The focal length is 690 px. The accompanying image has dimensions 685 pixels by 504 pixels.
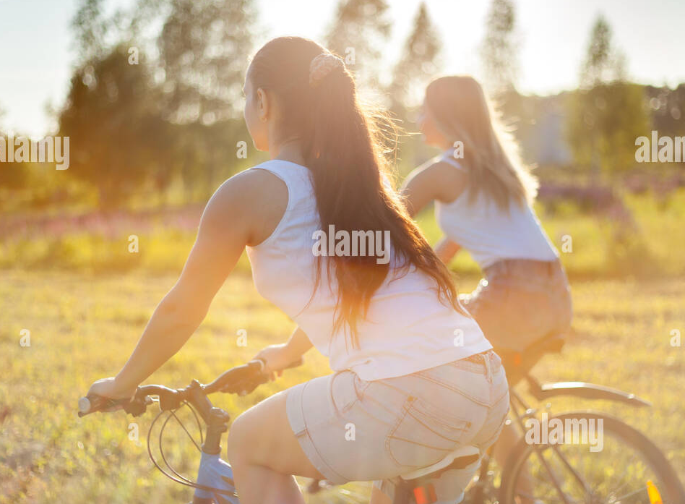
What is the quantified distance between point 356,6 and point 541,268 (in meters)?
30.8

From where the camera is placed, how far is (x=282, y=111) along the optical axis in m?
2.17

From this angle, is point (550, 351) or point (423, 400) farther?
point (550, 351)

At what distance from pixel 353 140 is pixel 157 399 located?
1.13m

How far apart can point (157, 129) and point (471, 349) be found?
28.1 meters

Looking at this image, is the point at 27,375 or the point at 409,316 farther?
the point at 27,375

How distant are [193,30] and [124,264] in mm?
21214

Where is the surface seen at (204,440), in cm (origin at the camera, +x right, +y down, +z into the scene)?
(-51, 70, 255)

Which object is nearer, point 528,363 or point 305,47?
point 305,47

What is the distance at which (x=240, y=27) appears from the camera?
108ft

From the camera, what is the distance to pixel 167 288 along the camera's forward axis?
11859 mm

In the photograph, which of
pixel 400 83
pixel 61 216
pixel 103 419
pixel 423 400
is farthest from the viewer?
pixel 400 83

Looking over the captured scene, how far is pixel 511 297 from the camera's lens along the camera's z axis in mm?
3357

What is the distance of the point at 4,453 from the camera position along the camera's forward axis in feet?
15.0

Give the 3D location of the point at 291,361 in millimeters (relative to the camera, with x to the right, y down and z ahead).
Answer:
(-198, 424, 2680)

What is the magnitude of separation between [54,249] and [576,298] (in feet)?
39.1

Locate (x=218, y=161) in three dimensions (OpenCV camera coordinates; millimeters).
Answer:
(-6239, -4538, 35187)

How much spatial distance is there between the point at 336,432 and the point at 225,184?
0.77m

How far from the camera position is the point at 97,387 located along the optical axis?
217cm

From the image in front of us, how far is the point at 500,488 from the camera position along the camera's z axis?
135 inches

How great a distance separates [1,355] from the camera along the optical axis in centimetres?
705

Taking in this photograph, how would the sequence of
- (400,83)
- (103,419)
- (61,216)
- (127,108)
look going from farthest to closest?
(400,83)
(127,108)
(61,216)
(103,419)

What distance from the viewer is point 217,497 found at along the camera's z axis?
7.88ft
